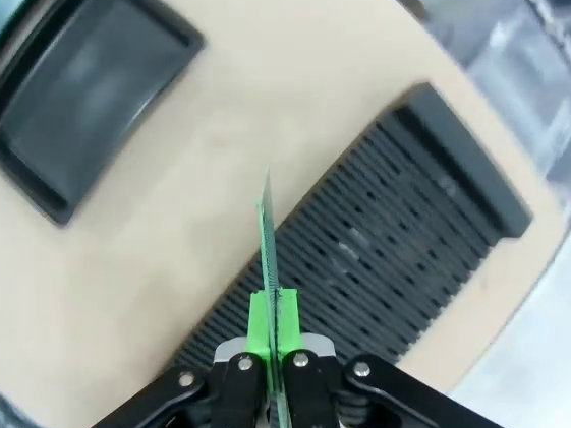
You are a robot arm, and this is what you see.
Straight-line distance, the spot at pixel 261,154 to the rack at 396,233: 13.3 cm.
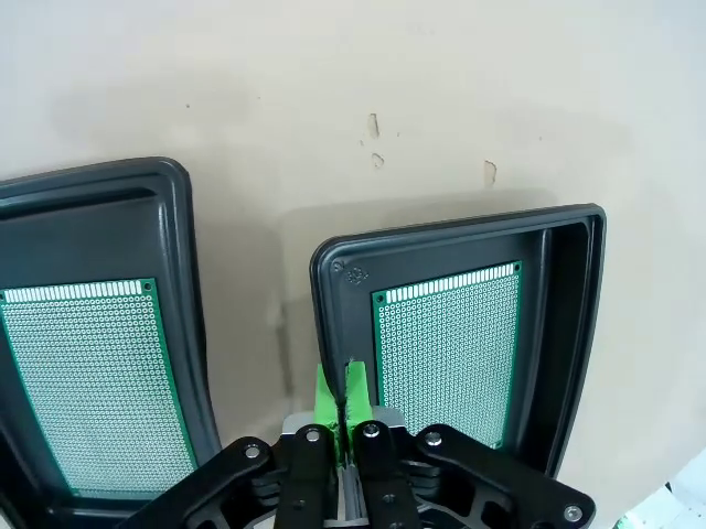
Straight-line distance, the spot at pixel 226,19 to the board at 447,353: 16.2 cm.
